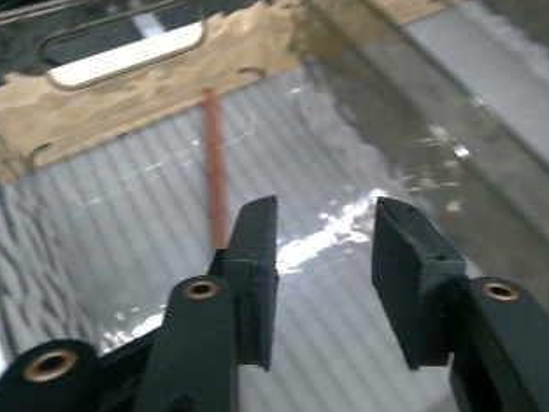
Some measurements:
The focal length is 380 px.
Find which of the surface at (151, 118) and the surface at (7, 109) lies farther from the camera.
The surface at (151, 118)
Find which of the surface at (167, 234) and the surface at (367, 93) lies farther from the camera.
The surface at (167, 234)
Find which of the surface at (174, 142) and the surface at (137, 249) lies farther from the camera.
The surface at (174, 142)
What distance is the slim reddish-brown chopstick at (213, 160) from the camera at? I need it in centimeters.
Approximately 21.9 cm
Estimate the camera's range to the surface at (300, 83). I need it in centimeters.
Approximately 21.9 cm
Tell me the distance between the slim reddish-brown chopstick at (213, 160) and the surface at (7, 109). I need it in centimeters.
Approximately 10.2 cm
